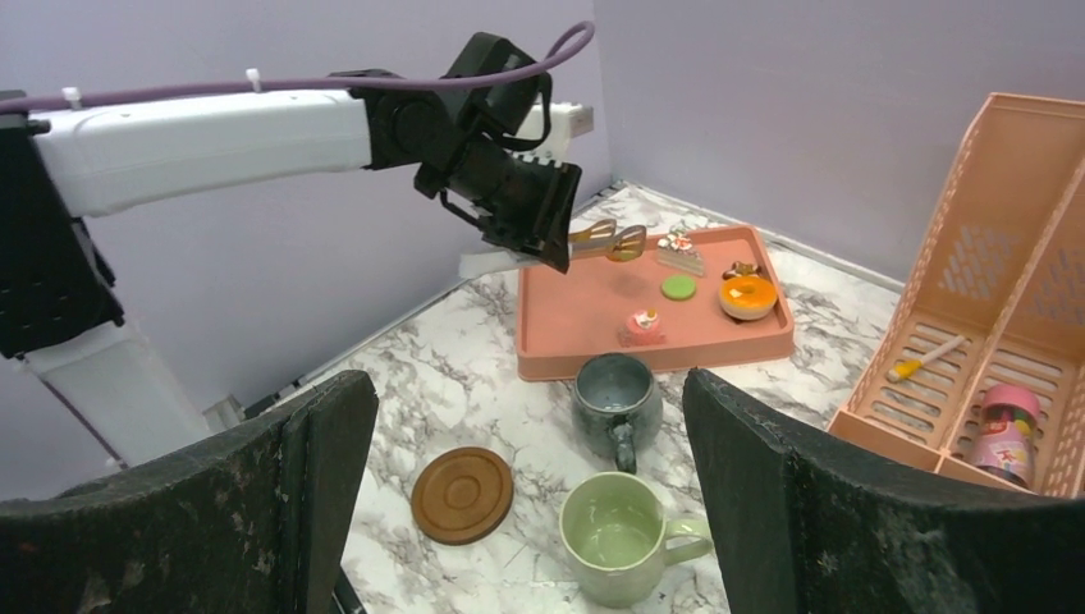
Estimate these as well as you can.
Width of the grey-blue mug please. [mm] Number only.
98
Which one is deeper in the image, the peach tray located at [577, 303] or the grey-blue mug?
peach tray
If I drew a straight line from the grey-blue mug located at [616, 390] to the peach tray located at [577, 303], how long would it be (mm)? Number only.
214
